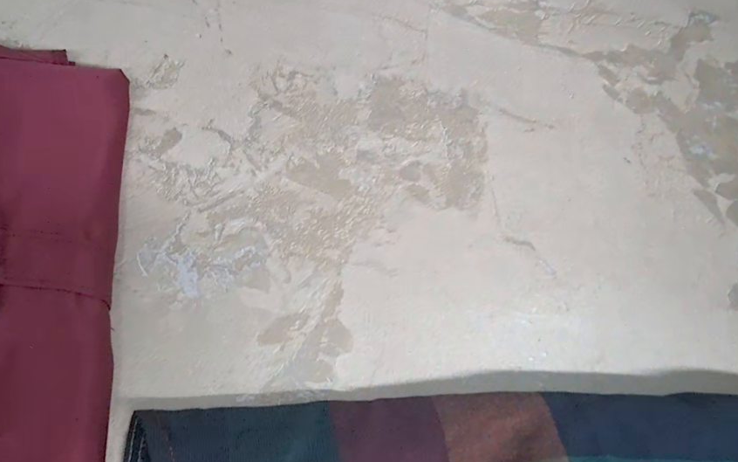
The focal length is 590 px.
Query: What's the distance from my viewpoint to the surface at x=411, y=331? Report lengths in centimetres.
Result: ~31.5 centimetres
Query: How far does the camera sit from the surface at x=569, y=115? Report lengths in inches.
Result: ~15.9 inches
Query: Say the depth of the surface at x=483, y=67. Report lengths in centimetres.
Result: ~40.3 centimetres
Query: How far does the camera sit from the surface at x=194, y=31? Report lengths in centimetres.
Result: ~35.5 centimetres
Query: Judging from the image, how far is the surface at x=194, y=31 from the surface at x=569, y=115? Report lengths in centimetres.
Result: ~23.6 centimetres
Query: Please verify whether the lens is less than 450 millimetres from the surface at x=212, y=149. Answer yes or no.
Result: yes
